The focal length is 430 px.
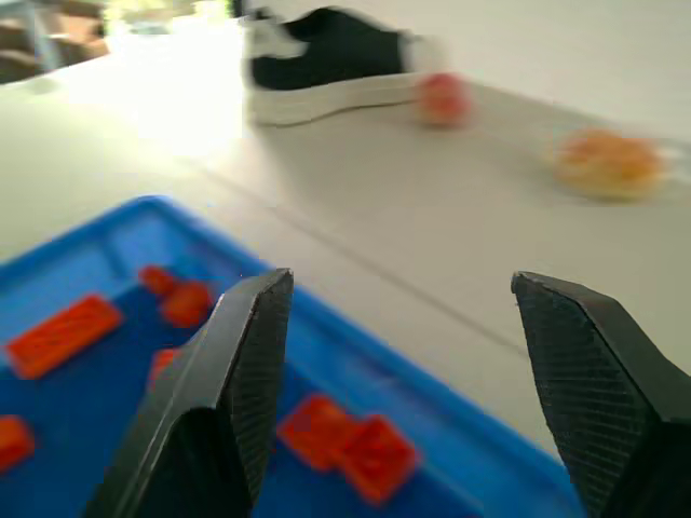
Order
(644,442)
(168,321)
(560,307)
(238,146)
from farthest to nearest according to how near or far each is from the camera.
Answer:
(238,146), (168,321), (560,307), (644,442)

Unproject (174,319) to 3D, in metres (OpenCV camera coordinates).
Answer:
(-0.107, 0.039, 0.273)

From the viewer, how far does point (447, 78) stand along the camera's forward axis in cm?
50.7

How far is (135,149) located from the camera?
47.7 cm

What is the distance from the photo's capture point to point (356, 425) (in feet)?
0.701

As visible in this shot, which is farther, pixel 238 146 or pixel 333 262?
pixel 238 146

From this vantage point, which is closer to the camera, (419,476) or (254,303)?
(254,303)

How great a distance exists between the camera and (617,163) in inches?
15.07

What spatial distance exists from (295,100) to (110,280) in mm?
301

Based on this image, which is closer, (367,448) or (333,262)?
(367,448)

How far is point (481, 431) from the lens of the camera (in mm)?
178

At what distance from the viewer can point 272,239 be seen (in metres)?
0.350

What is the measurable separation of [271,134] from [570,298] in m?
0.460

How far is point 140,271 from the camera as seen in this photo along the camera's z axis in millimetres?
306

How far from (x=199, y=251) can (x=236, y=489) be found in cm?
24.0

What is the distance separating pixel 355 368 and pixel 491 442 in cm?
7.2

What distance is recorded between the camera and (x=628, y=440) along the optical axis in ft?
0.198

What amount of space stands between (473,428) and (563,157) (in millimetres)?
298

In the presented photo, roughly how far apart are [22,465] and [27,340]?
77mm

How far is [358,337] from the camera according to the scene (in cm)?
20.9

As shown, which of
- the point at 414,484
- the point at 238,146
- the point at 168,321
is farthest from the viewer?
the point at 238,146

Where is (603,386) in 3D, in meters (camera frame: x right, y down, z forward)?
(0.041, 0.020, 0.066)

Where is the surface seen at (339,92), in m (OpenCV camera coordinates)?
(-0.001, -0.199, 0.507)
